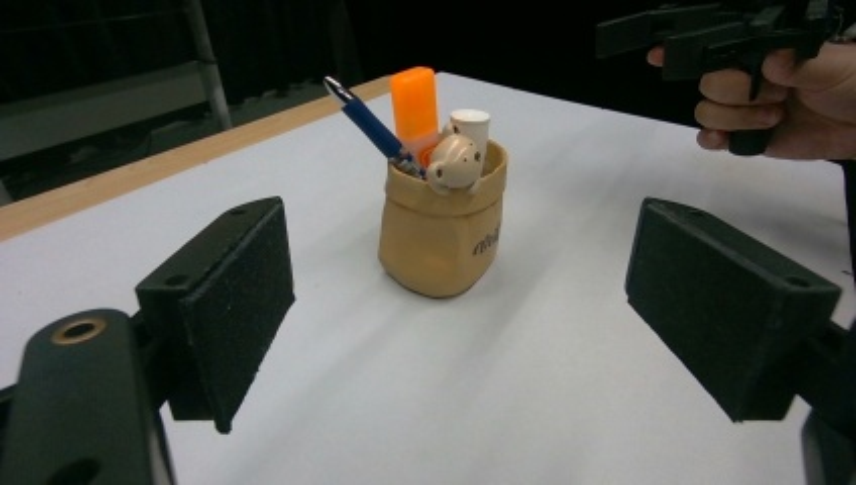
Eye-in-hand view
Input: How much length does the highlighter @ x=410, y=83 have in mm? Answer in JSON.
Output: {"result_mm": 51}
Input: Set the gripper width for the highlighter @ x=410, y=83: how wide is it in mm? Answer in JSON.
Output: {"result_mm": 25}
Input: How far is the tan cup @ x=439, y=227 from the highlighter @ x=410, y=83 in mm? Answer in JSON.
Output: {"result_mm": 80}
